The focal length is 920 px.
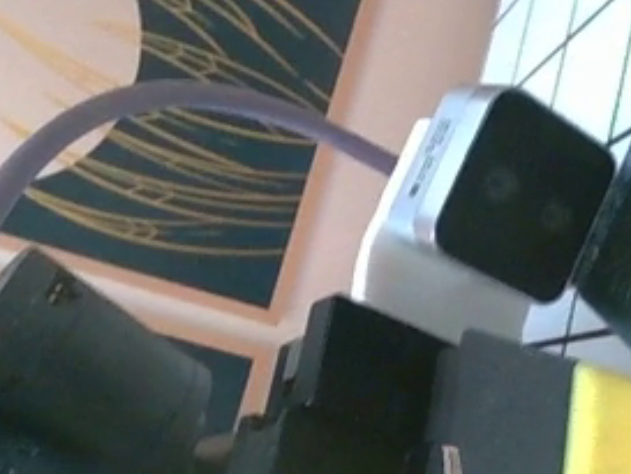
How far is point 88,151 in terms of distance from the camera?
0.795 metres

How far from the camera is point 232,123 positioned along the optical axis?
2.678 feet

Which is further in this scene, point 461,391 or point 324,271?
point 324,271

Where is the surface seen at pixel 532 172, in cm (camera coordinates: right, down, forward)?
(5.0, -1.5, 20.5)

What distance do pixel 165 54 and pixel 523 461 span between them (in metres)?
0.719

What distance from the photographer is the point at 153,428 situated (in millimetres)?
231

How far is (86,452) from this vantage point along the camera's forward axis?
0.224m

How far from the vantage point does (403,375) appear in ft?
0.606

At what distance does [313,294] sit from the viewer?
2.592 feet

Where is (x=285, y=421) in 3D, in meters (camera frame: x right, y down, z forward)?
(-0.005, 0.036, 0.176)

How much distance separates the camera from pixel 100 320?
0.237 m

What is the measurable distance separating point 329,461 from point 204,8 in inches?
27.74

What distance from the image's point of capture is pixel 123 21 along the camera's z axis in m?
0.819

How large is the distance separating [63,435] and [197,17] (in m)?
0.654

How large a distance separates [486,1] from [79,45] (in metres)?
0.366

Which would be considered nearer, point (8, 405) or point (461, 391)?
point (461, 391)

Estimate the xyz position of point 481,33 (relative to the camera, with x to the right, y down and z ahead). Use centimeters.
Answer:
(15.8, -19.1, 85.8)

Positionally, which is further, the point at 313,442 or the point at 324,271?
the point at 324,271

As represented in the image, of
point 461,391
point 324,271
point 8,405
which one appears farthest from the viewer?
point 324,271

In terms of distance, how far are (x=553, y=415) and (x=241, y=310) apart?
2.127 ft

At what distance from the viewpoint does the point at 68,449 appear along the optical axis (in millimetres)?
222

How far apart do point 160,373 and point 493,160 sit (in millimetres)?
101

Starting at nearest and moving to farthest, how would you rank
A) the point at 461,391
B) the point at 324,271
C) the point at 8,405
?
1. the point at 461,391
2. the point at 8,405
3. the point at 324,271
